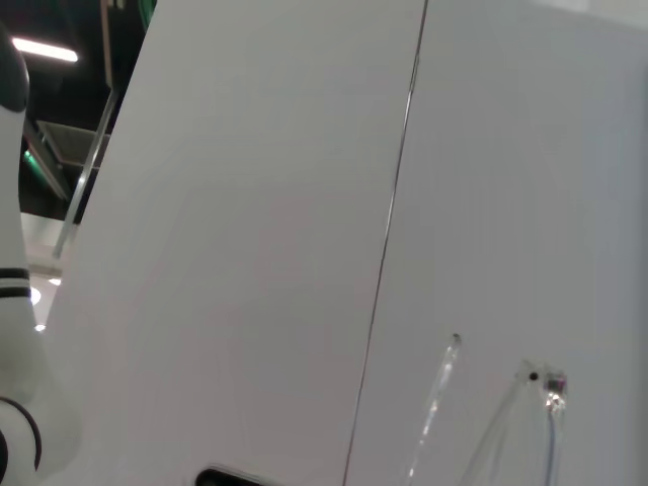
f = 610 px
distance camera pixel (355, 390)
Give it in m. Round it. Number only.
0.77
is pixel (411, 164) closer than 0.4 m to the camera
No.
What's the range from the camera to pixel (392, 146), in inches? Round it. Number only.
34
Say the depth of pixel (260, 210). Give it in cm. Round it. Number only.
83
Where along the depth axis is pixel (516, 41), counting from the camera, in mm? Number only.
938
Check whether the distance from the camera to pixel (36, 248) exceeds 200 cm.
Yes.
